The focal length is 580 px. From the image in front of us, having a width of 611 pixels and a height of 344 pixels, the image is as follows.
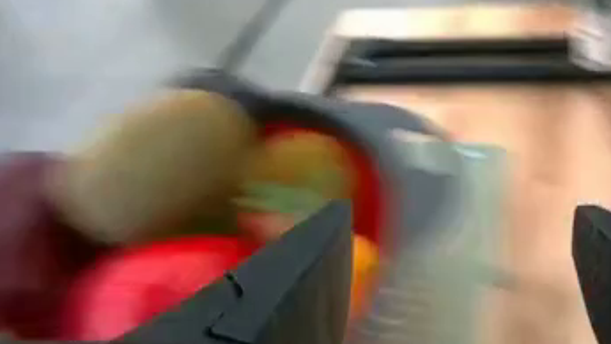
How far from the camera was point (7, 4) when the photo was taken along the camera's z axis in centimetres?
358.8

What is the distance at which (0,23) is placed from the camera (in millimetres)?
3386

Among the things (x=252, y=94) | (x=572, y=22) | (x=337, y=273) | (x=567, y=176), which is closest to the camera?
(x=337, y=273)

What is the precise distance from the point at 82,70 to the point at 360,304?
280.9 cm

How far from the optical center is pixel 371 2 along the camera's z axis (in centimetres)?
261.6

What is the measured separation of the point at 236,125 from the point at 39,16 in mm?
3505

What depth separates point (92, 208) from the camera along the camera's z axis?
226 millimetres

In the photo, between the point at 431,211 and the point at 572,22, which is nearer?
the point at 431,211

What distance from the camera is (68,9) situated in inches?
130.99

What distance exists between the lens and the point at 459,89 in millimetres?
622

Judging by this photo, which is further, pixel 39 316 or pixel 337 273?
pixel 39 316

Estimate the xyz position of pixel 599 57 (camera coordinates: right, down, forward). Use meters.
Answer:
(0.314, -0.121, 0.563)

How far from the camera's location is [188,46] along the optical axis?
2.689 m

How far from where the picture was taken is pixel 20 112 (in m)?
2.625

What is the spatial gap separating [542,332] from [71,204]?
32.1 cm

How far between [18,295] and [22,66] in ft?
9.919

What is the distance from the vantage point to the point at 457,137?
22.35 inches

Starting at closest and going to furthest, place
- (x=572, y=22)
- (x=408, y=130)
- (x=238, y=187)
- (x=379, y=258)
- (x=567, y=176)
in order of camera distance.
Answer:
(x=379, y=258), (x=238, y=187), (x=408, y=130), (x=567, y=176), (x=572, y=22)

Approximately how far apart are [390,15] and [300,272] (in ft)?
2.421

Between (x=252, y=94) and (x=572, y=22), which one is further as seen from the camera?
(x=572, y=22)

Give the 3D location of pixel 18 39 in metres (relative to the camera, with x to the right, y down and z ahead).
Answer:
(-1.446, -0.686, 3.194)

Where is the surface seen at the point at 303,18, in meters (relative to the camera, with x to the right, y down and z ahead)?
(-0.003, -0.710, 2.655)

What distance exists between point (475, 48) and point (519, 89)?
8.5cm
